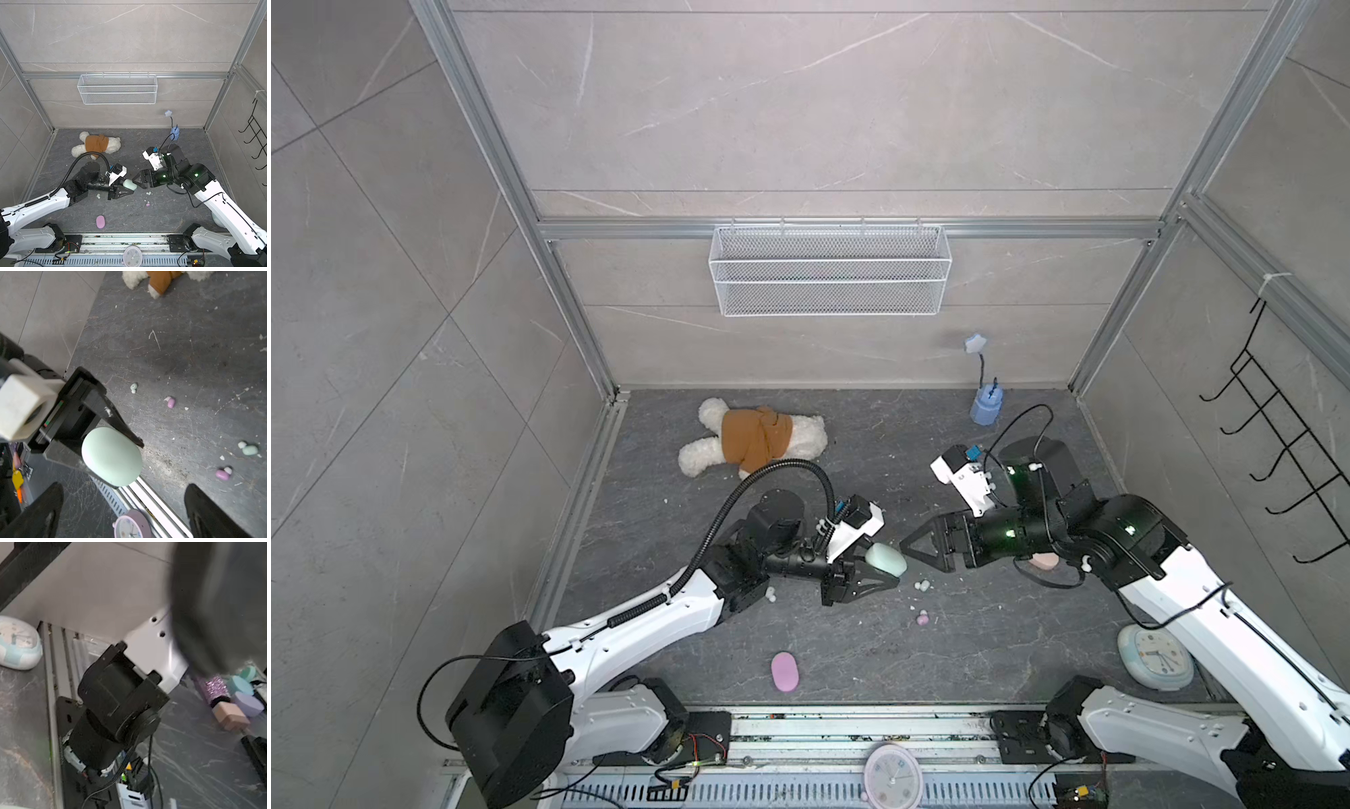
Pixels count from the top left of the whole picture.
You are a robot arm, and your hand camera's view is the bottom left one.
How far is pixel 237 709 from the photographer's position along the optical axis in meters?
0.738

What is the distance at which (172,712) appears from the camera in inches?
26.39

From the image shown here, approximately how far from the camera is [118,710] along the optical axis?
0.371m

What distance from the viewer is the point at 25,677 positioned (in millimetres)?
526

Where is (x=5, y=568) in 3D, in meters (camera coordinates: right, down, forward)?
(-0.046, -0.038, 0.121)

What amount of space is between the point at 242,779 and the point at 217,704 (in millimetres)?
156

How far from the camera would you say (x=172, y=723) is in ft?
2.129

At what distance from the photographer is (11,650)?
0.509m

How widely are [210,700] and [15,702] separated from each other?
40.6 cm

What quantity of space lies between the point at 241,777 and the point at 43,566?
0.565 m

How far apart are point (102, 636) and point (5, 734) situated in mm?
368

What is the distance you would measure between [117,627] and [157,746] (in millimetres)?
262

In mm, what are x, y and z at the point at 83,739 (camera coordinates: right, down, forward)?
(-60, 72, 420)

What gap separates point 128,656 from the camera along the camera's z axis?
1.260 feet

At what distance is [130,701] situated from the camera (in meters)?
0.368

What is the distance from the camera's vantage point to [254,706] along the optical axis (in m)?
0.796

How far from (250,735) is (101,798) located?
1.331 ft

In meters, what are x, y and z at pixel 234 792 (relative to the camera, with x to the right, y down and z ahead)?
(0.135, 0.164, 0.590)
